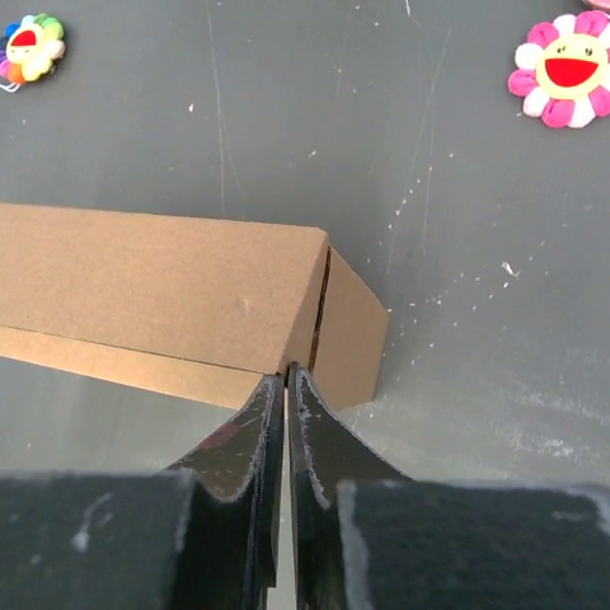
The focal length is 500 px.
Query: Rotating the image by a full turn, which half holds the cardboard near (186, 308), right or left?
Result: left
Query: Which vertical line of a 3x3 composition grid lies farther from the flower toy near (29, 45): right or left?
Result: right
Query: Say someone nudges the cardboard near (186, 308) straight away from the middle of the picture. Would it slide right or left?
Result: left
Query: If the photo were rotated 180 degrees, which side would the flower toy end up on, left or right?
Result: right
